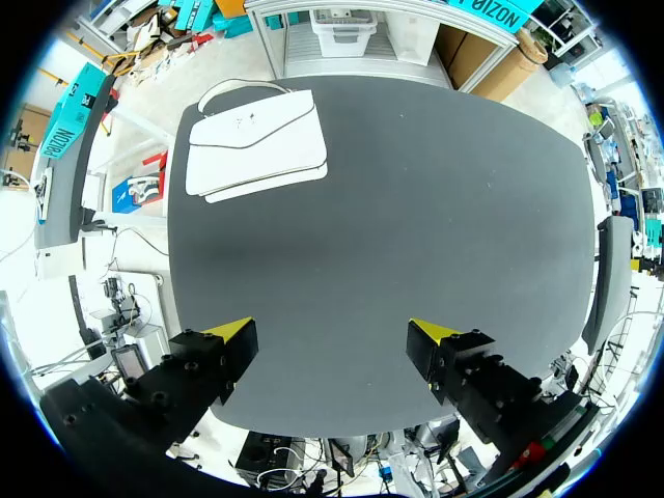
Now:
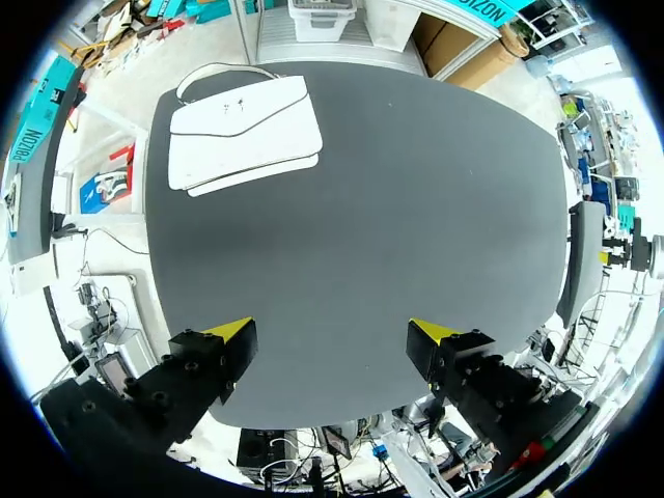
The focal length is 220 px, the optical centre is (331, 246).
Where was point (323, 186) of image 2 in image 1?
[333, 197]
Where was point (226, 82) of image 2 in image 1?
[243, 97]
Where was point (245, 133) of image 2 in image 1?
[255, 145]
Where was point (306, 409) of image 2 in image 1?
[309, 418]
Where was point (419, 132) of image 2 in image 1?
[434, 143]
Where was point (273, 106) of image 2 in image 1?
[282, 119]
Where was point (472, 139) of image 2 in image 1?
[491, 149]
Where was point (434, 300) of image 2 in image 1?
[446, 319]
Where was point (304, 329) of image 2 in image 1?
[308, 338]
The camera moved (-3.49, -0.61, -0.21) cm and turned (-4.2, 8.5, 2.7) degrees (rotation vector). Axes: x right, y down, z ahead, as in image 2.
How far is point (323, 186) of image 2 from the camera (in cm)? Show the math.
Match in image 1: (333, 197)
Lens distortion: small
Corrected for the turn = (333, 197) rotated by (4.2, -8.5, -2.7) degrees = (297, 180)
Disparity in x = 297 - 323 = -26 px
Pixels from centre = 297 - 331 = -34 px
Depth = (focal length * move right - pixels from centre * move ahead) / disparity = (220 * (-3.49) - (-34) * (-0.21)) / (-26) = (-767.8 - 7.14) / (-26) = -774.94 / (-26) = 29.8 cm
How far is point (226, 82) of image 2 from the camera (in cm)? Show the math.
Match in image 1: (243, 97)
Lens distortion: too large to triangulate
Depth by eye ~ 25.4 cm
